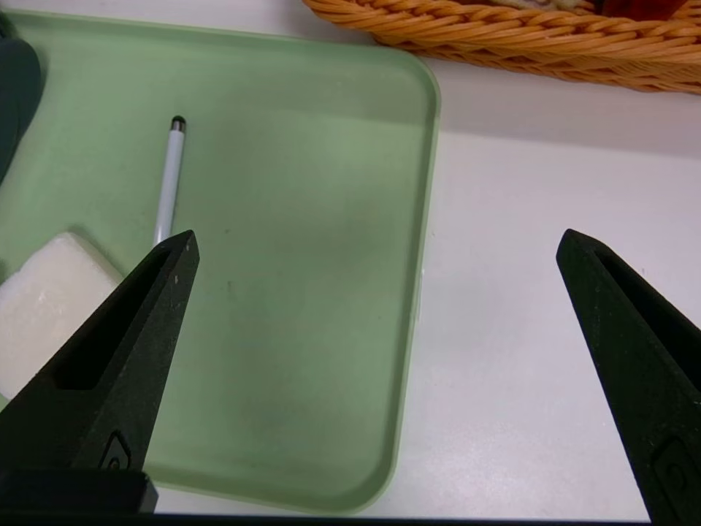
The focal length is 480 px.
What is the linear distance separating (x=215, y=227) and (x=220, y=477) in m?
0.144

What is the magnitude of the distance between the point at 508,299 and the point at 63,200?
0.277 metres

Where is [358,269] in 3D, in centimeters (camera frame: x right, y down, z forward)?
(0.4, 0.4, 28.3)

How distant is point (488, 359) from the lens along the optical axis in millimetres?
278

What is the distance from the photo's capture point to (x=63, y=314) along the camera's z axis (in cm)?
24.8

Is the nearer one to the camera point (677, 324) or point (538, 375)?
point (677, 324)

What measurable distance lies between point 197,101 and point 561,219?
238mm

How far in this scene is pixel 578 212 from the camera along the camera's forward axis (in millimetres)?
295

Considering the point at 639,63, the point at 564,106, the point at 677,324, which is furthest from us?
the point at 564,106

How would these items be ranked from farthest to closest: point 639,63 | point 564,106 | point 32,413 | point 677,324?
point 564,106
point 639,63
point 677,324
point 32,413

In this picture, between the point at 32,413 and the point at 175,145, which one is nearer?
the point at 32,413

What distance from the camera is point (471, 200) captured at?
29.7 centimetres

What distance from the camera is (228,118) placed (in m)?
0.297

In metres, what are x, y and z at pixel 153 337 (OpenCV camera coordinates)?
(-0.040, 0.015, 0.095)

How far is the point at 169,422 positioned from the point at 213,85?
208mm

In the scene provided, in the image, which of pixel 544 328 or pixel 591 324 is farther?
pixel 544 328

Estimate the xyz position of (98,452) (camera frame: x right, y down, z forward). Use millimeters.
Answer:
(-39, 29, 71)

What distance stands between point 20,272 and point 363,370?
0.196 meters

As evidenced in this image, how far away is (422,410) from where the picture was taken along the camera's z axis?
27.2 centimetres

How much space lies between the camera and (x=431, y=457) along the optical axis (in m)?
0.267

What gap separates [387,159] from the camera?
0.295 metres

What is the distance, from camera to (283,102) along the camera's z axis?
299 mm

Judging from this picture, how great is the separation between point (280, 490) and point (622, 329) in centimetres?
22.0
